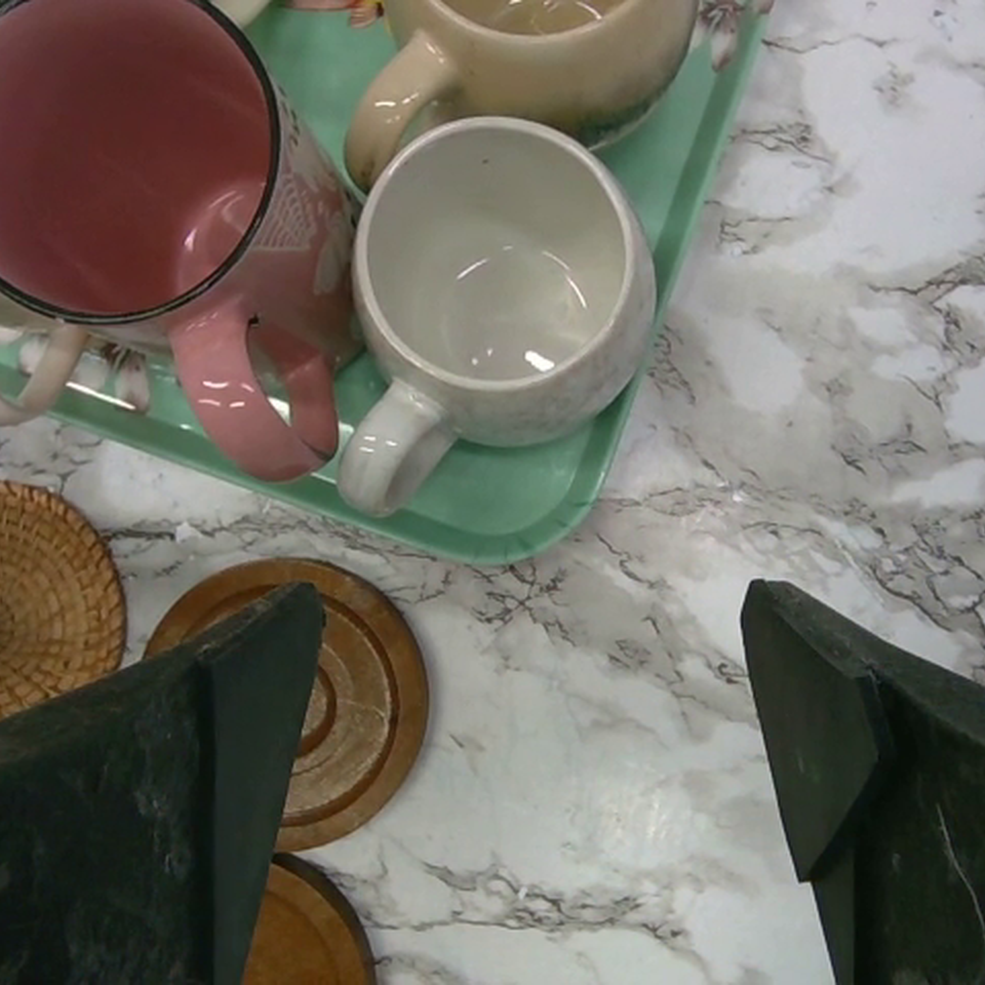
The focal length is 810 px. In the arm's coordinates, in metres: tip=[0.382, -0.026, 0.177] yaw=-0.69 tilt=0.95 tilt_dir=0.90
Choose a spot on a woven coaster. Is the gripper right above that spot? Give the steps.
Woven coaster: at (11, 565)
Spot straight below the gripper: (556, 575)
Offset right in the picture ≈ -0.211 m
Offset up in the picture ≈ 0.005 m
Picture right, in the arm's axes = (cos(yaw), sin(yaw)) = (cos(-0.69), sin(-0.69)) = (0.771, -0.637)
Picture up, in the arm's axes = (-sin(yaw), cos(yaw)) = (0.637, 0.771)
Move = offset right × picture right + offset up × picture up = -0.211 × (0.771, -0.637) + 0.005 × (0.637, 0.771) = (-0.159, 0.138) m
Target = tip + move = (0.382, -0.026) + (-0.159, 0.138) = (0.223, 0.112) m
Length of the move = √((-0.159)² + 0.138²) = 0.211 m
Lined up (within 0.02 m)? 0.211 ≥ 0.02, so no
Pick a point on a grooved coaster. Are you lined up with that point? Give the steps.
Grooved coaster: at (366, 723)
Spot straight below the gripper: (556, 575)
Offset right in the picture ≈ -0.071 m
Offset up in the picture ≈ -0.055 m
Picture right, in the arm's axes = (cos(yaw), sin(yaw)) = (cos(-0.69), sin(-0.69)) = (0.771, -0.637)
Picture up, in the arm's axes = (-sin(yaw), cos(yaw)) = (0.637, 0.771)
Move = offset right × picture right + offset up × picture up = -0.071 × (0.771, -0.637) + (-0.055) × (0.637, 0.771) = (-0.090, 0.003) m
Target = tip + move = (0.382, -0.026) + (-0.090, 0.003) = (0.292, -0.023) m
Length of the move = √((-0.090)² + 0.003²) = 0.090 m
Lined up (within 0.02 m)? 0.090 ≥ 0.02, so no
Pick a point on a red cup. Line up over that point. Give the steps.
Red cup: at (128, 179)
Spot straight below the gripper: (556, 575)
Offset right in the picture ≈ -0.131 m
Offset up in the picture ≈ 0.126 m
Picture right, in the arm's axes = (cos(yaw), sin(yaw)) = (cos(-0.69), sin(-0.69)) = (0.771, -0.637)
Picture up, in the arm's axes = (-sin(yaw), cos(yaw)) = (0.637, 0.771)
Move = offset right × picture right + offset up × picture up = -0.131 × (0.771, -0.637) + 0.126 × (0.637, 0.771) = (-0.021, 0.181) m
Target = tip + move = (0.382, -0.026) + (-0.021, 0.181) = (0.361, 0.155) m
Length of the move = √((-0.021)² + 0.181²) = 0.182 m
Lined up before the move (within 0.02 m)? 0.182 ≥ 0.02, so no
